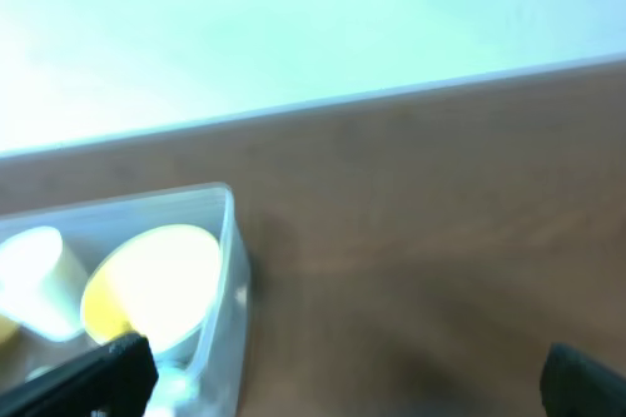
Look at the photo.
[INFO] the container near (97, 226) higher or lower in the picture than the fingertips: higher
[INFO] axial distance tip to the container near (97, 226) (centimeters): 26
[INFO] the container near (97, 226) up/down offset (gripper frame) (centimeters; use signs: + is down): 8
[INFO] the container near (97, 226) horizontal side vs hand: left
